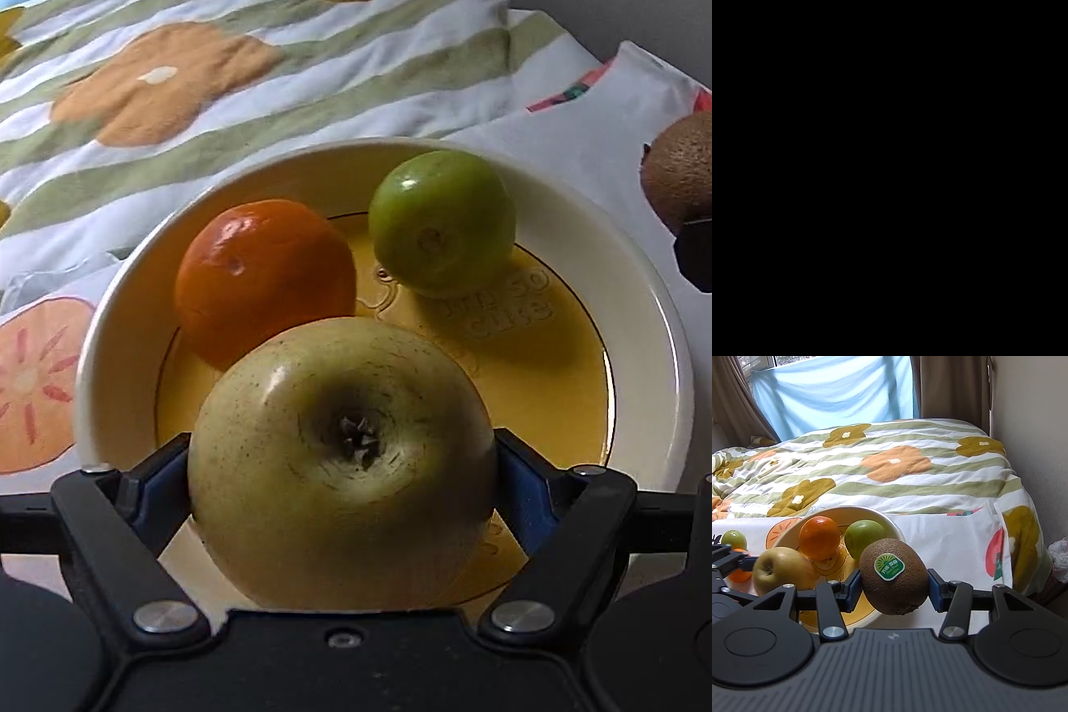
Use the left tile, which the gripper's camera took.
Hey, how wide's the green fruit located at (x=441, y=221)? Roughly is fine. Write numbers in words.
Five centimetres.
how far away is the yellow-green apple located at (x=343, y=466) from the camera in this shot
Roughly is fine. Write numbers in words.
Eleven centimetres.
